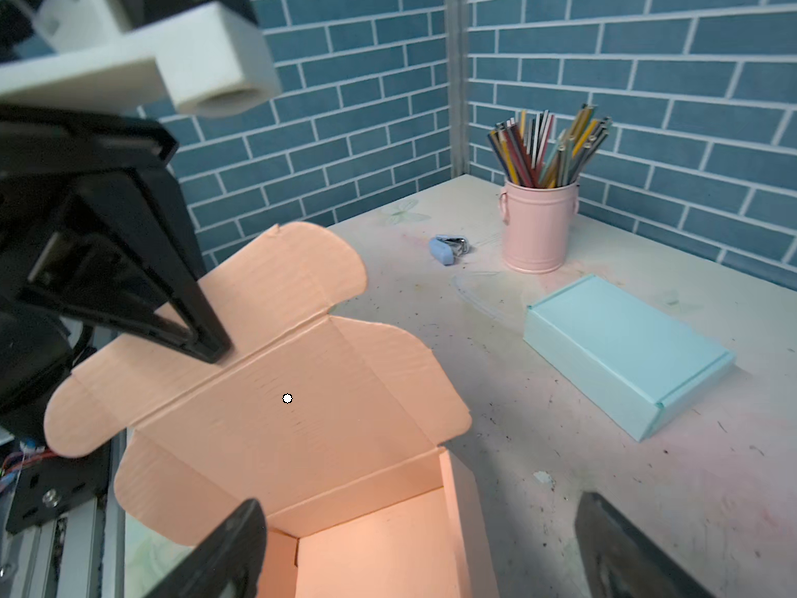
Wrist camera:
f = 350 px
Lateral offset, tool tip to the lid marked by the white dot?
left 64 millimetres
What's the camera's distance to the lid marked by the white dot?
approx. 180 millimetres
